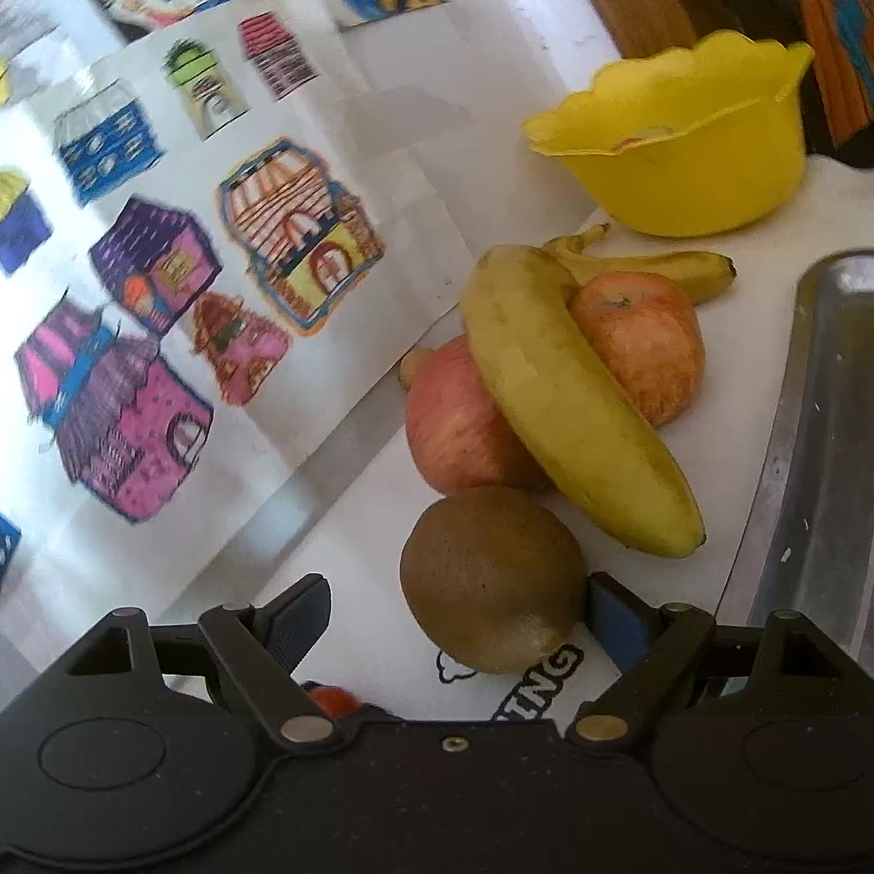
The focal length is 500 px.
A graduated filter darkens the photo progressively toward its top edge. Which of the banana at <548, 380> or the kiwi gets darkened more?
The banana

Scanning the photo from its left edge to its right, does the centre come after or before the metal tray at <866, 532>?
Before

